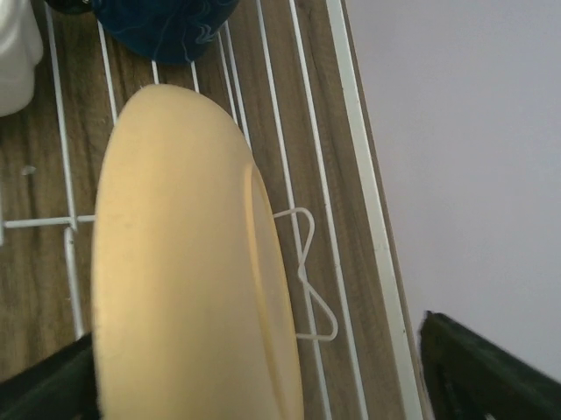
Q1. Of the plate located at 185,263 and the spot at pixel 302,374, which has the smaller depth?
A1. the plate located at 185,263

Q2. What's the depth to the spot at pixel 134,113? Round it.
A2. approx. 4 in

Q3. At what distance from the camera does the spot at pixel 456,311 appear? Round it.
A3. approx. 15 in

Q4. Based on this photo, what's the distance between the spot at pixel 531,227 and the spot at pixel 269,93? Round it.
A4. approx. 11 in

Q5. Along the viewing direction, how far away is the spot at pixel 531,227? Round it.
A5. approx. 13 in

